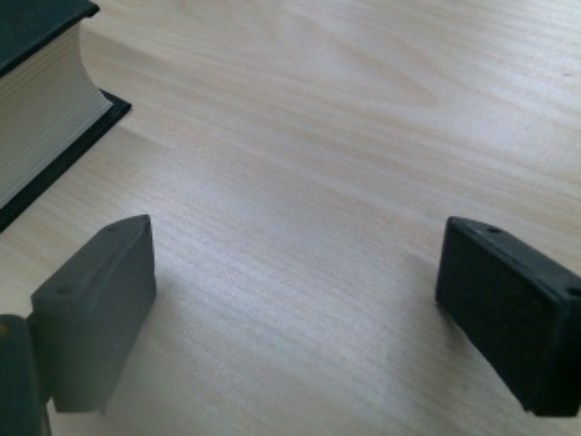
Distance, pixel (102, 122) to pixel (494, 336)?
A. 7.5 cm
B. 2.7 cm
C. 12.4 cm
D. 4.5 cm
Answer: C. 12.4 cm
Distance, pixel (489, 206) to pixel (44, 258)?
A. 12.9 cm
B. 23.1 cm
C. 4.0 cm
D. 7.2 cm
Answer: A. 12.9 cm
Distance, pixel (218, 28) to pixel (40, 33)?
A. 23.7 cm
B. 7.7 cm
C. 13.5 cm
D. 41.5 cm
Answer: B. 7.7 cm
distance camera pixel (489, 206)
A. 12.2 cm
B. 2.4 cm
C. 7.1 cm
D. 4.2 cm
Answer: A. 12.2 cm
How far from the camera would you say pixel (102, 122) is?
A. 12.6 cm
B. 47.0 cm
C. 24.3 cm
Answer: A. 12.6 cm
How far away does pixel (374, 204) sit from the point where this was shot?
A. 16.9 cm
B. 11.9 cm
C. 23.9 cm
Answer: B. 11.9 cm
